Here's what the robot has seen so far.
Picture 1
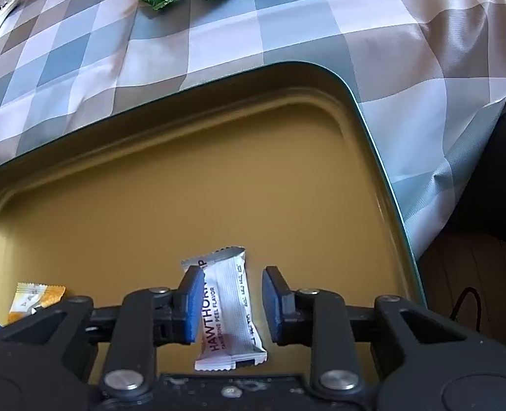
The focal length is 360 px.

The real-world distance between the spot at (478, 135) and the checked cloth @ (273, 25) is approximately 188 mm.
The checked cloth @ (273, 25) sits 285 mm from the camera.
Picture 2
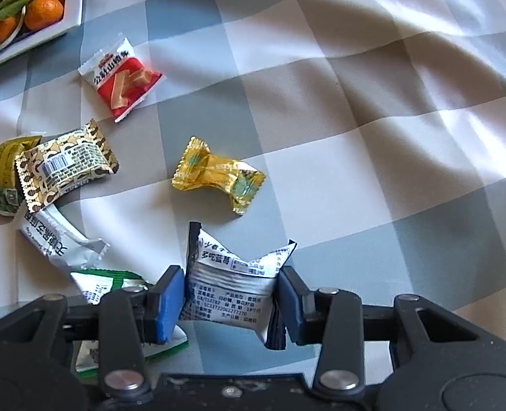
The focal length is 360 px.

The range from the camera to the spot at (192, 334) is 204 mm.
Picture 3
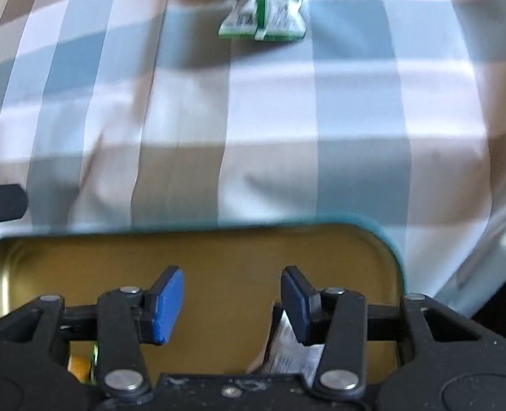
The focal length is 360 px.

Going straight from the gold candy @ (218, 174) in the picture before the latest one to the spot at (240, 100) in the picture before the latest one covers 65 mm.
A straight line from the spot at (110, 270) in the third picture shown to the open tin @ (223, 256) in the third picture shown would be 87 mm long.
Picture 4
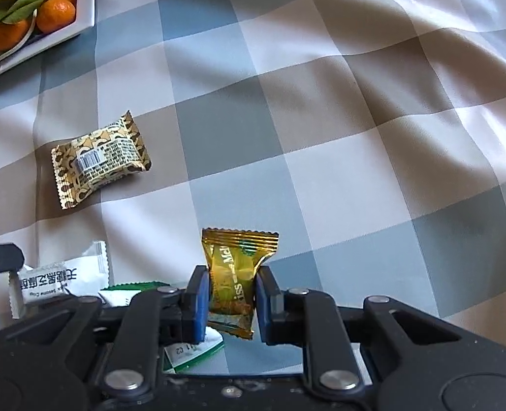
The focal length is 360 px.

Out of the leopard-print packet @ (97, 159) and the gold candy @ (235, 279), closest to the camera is the gold candy.
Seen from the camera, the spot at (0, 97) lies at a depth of 295 mm.
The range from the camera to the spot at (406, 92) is 231 mm.
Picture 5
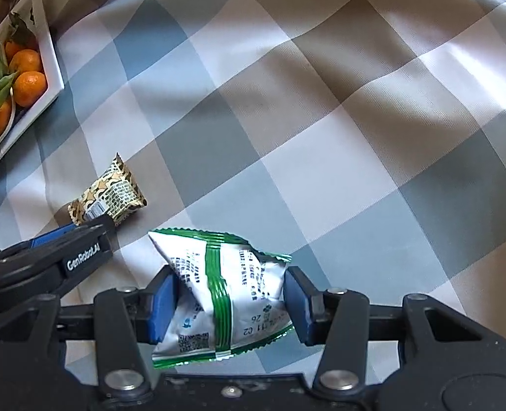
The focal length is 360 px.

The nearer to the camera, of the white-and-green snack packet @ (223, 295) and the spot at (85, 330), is the spot at (85, 330).
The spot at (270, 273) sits 136 mm from the camera.
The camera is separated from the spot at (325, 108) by 230 mm.
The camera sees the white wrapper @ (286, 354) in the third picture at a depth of 197 mm.
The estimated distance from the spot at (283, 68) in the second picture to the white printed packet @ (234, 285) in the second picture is 174 mm.
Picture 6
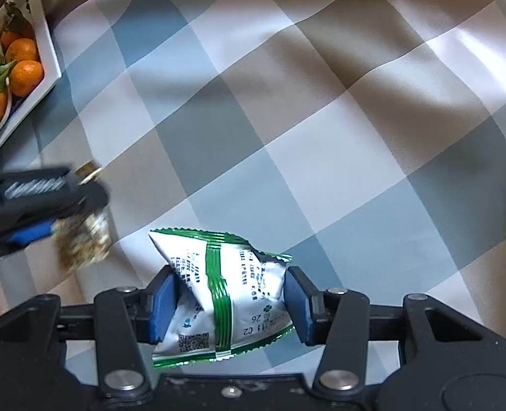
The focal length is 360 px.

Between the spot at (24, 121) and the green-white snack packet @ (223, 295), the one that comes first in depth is the green-white snack packet @ (223, 295).
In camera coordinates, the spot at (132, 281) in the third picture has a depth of 248 mm.
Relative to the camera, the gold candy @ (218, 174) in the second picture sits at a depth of 215 mm.
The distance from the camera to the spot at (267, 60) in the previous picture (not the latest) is 247 mm.
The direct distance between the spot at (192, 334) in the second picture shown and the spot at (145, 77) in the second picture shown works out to 180 mm.
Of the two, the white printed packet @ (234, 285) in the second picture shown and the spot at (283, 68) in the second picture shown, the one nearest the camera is the white printed packet @ (234, 285) in the second picture shown.
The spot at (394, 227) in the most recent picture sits 203 mm from the camera.
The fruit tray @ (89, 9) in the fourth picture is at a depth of 280 mm.
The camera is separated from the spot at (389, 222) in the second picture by 212 mm.
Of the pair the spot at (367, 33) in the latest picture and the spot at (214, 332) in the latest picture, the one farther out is the spot at (367, 33) in the latest picture.
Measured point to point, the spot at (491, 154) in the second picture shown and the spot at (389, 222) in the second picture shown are 89 mm apart.
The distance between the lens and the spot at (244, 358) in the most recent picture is 223 mm.
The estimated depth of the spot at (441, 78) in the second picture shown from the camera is 233 mm.
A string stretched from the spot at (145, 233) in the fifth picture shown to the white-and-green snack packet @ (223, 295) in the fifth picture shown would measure 162 mm.
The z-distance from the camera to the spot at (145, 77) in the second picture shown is 250 mm.
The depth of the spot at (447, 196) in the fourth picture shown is 207 mm.
